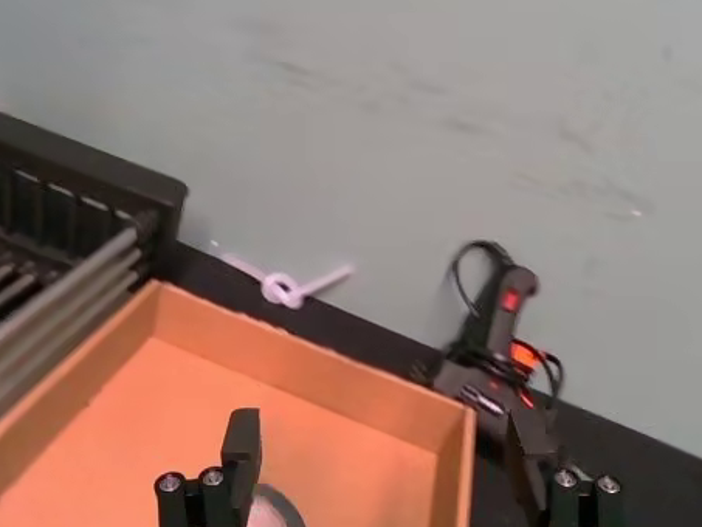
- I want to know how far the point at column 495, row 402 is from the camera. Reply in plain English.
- Its depth is about 362 mm.
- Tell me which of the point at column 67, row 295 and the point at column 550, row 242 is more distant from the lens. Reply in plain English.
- The point at column 550, row 242, I'd say.
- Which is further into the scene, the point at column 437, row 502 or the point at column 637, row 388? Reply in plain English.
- The point at column 637, row 388 is further away.
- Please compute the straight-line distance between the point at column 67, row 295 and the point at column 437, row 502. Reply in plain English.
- It's about 210 mm.
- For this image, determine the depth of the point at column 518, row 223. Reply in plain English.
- Depth: 391 mm.
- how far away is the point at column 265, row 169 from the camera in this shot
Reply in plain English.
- The depth is 427 mm.
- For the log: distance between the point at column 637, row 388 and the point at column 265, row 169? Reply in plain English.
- Just about 301 mm.
